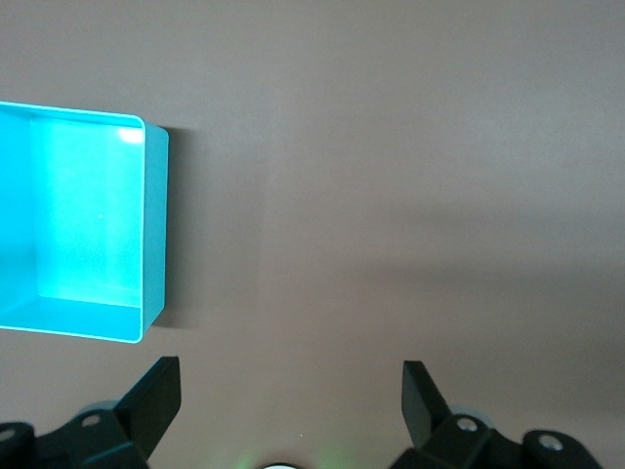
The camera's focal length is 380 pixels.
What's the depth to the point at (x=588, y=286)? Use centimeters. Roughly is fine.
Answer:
61 centimeters
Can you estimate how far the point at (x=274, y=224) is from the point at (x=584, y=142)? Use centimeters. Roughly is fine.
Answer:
49 centimeters
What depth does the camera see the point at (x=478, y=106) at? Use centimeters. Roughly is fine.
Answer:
57 centimeters
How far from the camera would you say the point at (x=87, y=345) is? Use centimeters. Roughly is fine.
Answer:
66 centimeters
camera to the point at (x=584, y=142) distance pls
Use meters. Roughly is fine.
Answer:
0.57 meters
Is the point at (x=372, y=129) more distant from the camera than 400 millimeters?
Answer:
Yes
